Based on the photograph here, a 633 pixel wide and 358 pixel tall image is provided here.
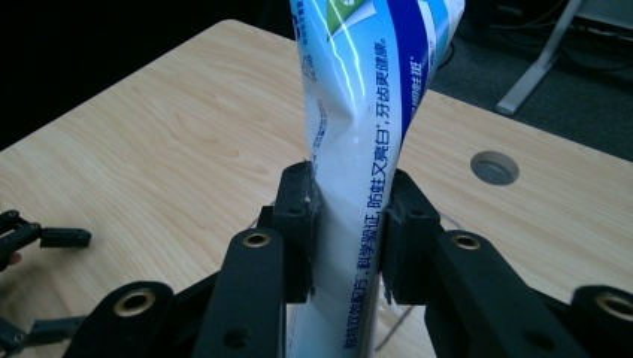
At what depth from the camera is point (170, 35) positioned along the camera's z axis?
0.839m

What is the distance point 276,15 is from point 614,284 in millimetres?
1487

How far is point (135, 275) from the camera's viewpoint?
31.8cm

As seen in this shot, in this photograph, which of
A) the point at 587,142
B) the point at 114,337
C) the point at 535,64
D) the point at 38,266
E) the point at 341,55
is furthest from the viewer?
the point at 535,64

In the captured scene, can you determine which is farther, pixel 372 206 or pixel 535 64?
pixel 535 64

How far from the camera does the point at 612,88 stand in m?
1.303

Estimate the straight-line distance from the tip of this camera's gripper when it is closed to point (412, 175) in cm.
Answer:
26.6

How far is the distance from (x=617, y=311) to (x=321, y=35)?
0.081 meters

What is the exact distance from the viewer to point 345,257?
0.084 metres

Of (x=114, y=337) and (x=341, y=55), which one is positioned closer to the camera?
(x=114, y=337)

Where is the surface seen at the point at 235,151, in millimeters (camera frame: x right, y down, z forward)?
(-101, -34, 407)

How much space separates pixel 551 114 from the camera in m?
1.252

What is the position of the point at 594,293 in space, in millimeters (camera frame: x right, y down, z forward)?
(52, 21, 60)

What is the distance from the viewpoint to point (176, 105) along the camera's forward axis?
0.475m

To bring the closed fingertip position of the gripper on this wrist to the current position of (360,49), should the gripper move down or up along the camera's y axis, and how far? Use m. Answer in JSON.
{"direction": "up", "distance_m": 0.037}

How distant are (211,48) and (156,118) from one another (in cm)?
17.9

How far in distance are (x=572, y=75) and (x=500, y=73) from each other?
0.286 metres

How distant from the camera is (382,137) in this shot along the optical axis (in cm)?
7.9

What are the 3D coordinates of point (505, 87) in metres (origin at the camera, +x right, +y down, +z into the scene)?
(0.797, -0.386, 1.356)

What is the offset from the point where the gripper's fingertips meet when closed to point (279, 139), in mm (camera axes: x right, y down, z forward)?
(-54, -56, 300)

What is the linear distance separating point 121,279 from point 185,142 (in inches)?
7.25

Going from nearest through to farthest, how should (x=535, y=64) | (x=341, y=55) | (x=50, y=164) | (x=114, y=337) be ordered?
1. (x=114, y=337)
2. (x=341, y=55)
3. (x=50, y=164)
4. (x=535, y=64)

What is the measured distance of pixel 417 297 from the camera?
8.1 centimetres

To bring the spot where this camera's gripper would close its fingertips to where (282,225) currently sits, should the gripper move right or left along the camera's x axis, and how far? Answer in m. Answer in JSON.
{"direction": "left", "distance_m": 0.017}

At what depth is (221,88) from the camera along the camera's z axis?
489mm

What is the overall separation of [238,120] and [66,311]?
27.9cm
